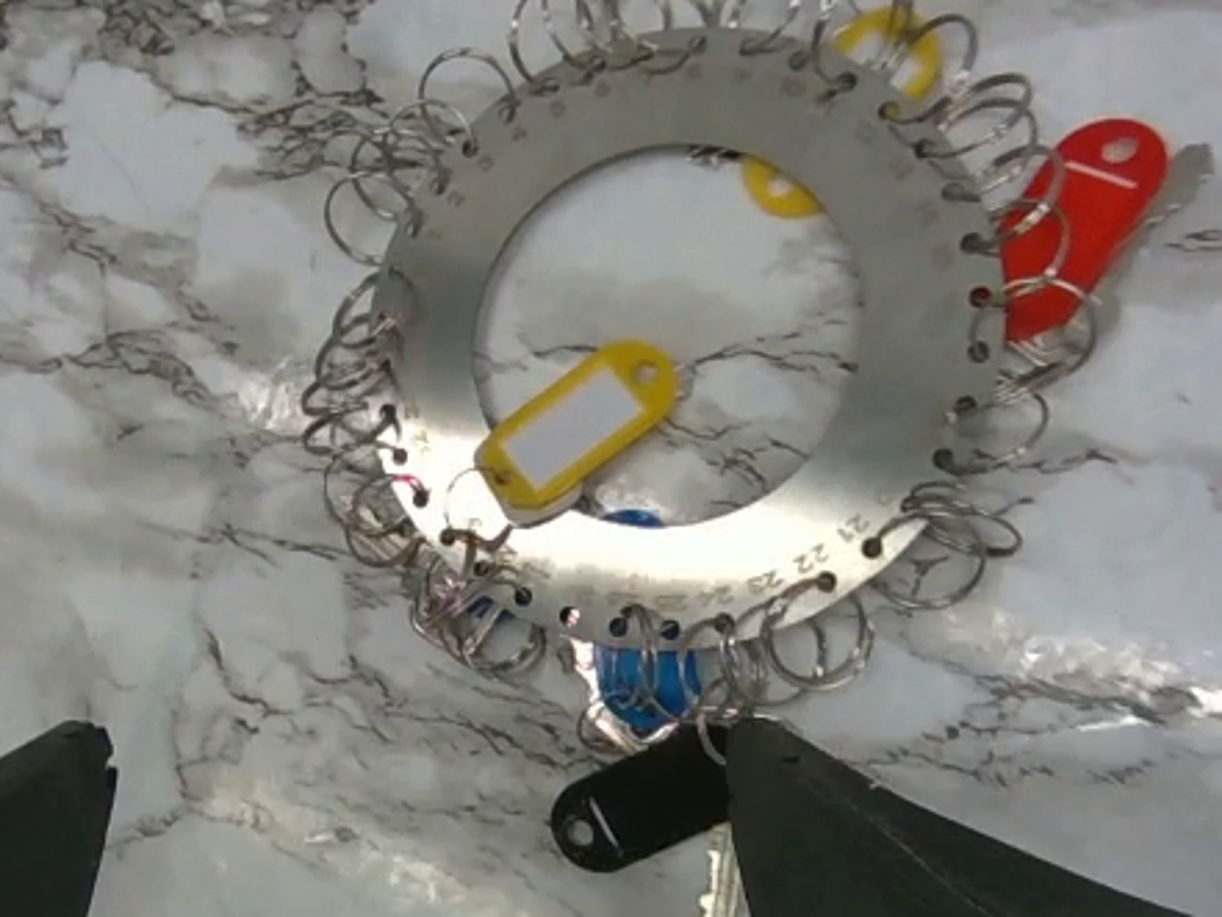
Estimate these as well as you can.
**Question:** Find the depth of the red tag at column 1118, row 159. I need it in millimetres. No need to be exact.
**Answer:** roughly 217 mm

**Question:** What length does the yellow tag at column 544, row 450 have? I need it in millimetres. No need to be exact.
**Answer:** roughly 49 mm

**Question:** Planning a pinch grasp on the yellow tag at column 544, row 450: how wide is it? I need it in millimetres. No need to be exact.
**Answer:** roughly 21 mm

**Question:** What's the distance to the yellow tag at column 544, row 450 from the camera position? I need it in millimetres. No need to be exact.
**Answer:** roughly 247 mm

